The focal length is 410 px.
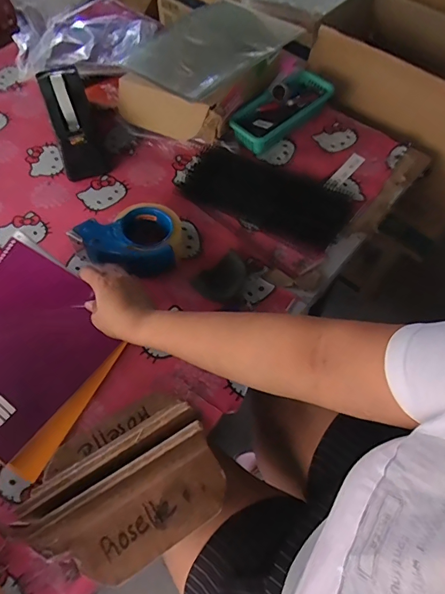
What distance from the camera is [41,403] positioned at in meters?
0.554

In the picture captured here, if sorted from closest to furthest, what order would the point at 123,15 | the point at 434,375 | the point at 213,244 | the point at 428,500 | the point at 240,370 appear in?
the point at 428,500, the point at 434,375, the point at 240,370, the point at 213,244, the point at 123,15

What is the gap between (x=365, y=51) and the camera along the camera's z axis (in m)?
0.793

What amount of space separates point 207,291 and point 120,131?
15.48 inches

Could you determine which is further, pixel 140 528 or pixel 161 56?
pixel 161 56

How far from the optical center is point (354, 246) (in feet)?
2.234

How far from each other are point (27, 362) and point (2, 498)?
165mm

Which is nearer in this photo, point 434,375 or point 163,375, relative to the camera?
point 434,375

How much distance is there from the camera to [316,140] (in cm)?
78.1

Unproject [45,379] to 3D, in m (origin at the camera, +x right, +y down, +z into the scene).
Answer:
(-0.241, 0.112, 0.559)

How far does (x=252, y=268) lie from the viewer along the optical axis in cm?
64.5

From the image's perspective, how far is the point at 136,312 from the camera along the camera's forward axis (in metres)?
0.500

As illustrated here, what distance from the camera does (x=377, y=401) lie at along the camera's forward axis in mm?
338

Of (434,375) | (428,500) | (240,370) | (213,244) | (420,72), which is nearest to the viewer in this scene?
(428,500)

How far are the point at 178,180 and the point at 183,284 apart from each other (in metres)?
0.215

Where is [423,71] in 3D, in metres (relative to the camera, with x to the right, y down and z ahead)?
(0.368, -0.412, 0.754)

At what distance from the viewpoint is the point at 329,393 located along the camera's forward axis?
38.6cm

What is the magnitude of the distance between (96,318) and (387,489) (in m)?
0.386

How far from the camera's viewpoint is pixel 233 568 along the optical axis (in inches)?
18.31

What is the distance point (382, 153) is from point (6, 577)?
2.805 feet

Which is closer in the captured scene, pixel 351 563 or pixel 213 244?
pixel 351 563

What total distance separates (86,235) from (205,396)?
0.298m

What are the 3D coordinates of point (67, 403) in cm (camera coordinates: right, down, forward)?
(-21.1, 14.4, 55.9)
